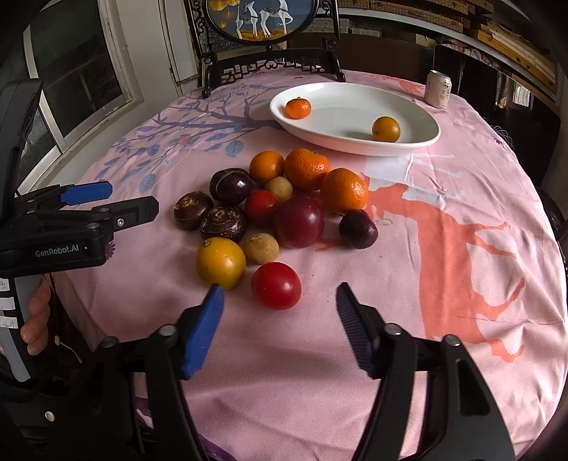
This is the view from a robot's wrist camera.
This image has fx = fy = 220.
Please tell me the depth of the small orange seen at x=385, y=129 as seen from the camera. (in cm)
22 centimetres
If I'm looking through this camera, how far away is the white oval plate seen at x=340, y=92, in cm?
34 centimetres
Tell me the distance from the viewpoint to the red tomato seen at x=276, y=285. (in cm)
13 centimetres
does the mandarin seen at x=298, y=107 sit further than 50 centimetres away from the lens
no
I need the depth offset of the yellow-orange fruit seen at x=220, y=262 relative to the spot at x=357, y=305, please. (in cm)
5 centimetres
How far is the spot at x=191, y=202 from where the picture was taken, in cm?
19 centimetres
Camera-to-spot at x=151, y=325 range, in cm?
13 centimetres
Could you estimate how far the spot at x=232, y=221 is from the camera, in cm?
17 centimetres
